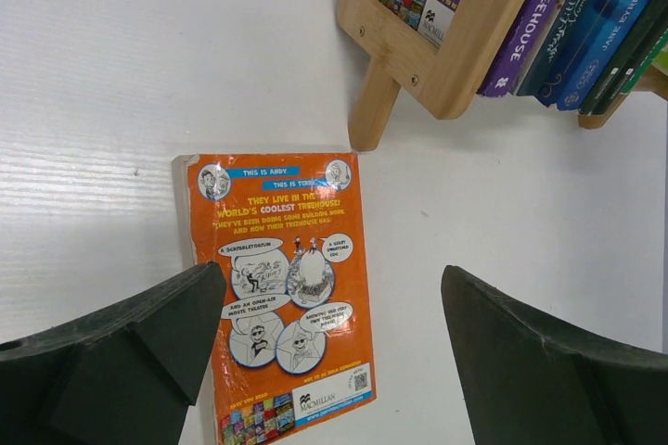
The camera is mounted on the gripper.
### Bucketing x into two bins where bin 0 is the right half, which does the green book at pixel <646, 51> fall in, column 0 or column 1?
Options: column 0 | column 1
column 0

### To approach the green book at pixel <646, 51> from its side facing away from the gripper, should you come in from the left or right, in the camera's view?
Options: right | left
right

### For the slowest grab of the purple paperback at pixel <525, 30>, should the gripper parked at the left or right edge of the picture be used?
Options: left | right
left

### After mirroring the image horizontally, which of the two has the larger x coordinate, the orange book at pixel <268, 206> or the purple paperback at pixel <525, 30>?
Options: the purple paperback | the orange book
the orange book

